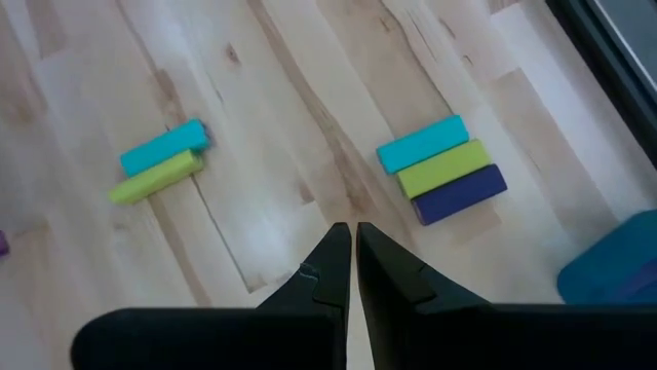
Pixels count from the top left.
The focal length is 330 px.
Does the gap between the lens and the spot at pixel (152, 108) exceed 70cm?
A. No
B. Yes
A.

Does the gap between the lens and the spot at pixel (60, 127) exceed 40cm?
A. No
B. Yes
A.

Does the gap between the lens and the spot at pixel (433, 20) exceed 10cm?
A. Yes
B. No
A.

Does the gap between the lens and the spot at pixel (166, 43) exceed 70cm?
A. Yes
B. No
B.

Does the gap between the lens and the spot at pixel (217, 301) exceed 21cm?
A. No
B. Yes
B.

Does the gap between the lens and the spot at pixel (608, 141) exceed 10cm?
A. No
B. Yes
B.

